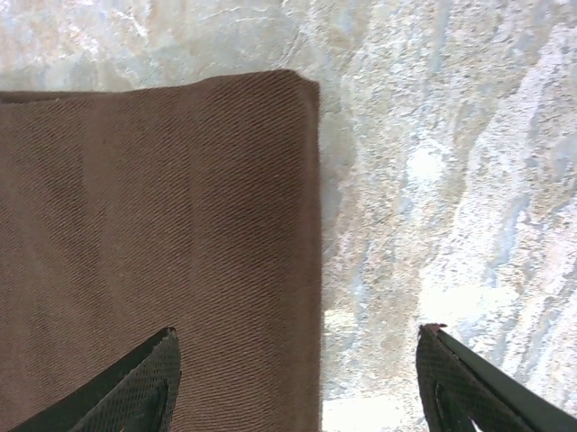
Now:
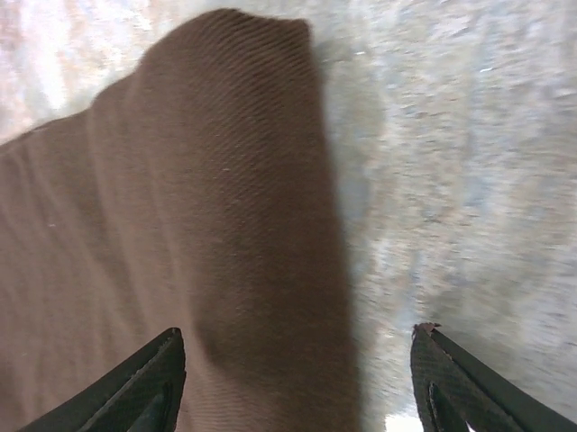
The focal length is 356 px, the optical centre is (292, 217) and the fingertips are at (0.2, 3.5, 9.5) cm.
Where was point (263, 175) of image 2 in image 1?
[300, 183]
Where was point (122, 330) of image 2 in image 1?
[69, 318]
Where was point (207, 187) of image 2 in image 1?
[260, 186]
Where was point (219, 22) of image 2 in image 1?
[286, 78]
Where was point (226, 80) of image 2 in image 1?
[286, 116]
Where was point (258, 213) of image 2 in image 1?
[293, 208]
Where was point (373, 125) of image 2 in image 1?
[348, 158]
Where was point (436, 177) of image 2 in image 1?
[384, 196]
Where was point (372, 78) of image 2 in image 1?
[351, 128]
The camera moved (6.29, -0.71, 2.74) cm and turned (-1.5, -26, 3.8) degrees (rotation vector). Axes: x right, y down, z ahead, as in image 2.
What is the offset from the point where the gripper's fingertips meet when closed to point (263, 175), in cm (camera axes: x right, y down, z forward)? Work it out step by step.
In image 1: (300, 183)
Lens distortion: small
Corrected for the turn = (300, 183) rotated by (1.5, 26, -3.8) degrees = (473, 162)
Disparity in x = 473 - 263 = 210 px
Pixels from centre = 473 - 292 = 181 px
Depth = (focal length * move right - pixels from centre * move ahead) / disparity = (356 * 6.29 - 181 * 2.74) / 210 = (2239.24 - 495.94) / 210 = 1743.3 / 210 = 8.3 cm
Right of the camera = (x - centre x) * depth / focal length = (263 - 292) * 8.3 / 356 = -0.7 cm
Down from the camera = (y - centre y) * depth / focal length = (175 - 217) * 8.3 / 356 = -1.0 cm
Offset = (right, down, depth) - fingertips = (-0.7, -1.0, 8.3) - (0.2, 3.5, 9.5) = (-0.9, -4.5, -1.2) cm
Would the fingertips close on that exact spot? no
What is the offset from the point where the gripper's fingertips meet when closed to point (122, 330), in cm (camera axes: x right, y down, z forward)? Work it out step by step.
In image 1: (69, 318)
Lens distortion: small
Corrected for the turn = (69, 318) rotated by (1.5, 26, -3.8) degrees = (260, 302)
Disparity in x = 260 - 122 = 138 px
Pixels from centre = 260 - 292 = -32 px
Depth = (focal length * move right - pixels from centre * move ahead) / disparity = (356 * 6.29 - (-32) * 2.74) / 138 = (2239.24 - (-87.68)) / 138 = 2326.92 / 138 = 16.9 cm
Right of the camera ≈ -8.2 cm
Down from the camera ≈ 5.5 cm
Offset = (right, down, depth) - fingertips = (-8.2, 5.5, 16.9) - (0.2, 3.5, 9.5) = (-8.4, 2.0, 7.4) cm
Would the fingertips close on that exact spot? no
